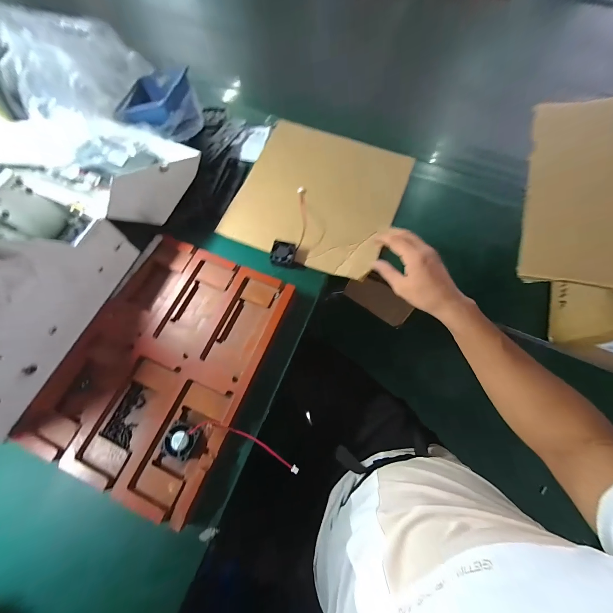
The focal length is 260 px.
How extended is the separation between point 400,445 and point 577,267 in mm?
391

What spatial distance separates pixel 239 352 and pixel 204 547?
0.806 ft

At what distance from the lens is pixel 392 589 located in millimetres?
256

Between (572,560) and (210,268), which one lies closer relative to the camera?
(572,560)

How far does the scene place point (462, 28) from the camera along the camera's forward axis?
76.3cm

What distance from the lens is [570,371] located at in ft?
1.80

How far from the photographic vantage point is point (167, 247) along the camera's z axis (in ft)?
1.48

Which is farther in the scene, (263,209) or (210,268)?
(263,209)

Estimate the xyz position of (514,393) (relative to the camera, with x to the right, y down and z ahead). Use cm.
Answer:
(26.0, 10.8, 32.8)

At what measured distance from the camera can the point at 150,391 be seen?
38.2 centimetres

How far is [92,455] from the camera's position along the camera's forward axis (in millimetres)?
348

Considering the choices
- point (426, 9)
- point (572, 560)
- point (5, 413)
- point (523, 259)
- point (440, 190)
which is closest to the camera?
point (572, 560)

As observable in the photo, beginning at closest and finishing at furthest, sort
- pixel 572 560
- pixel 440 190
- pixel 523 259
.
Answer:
pixel 572 560 → pixel 523 259 → pixel 440 190

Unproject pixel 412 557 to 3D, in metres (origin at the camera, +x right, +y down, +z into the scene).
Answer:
(0.110, 0.259, 0.271)

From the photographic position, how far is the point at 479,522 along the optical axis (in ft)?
0.90

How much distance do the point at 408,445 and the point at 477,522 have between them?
0.612ft

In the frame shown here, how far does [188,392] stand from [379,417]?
0.36 metres

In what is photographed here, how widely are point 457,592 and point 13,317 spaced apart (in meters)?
0.51

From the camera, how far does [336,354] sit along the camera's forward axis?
56.3 centimetres

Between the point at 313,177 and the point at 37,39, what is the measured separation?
444mm

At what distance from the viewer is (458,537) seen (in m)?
0.27

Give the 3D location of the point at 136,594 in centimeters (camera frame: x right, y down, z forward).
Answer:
(-20.9, 35.4, 32.2)

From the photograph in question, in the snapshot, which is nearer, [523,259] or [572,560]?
[572,560]
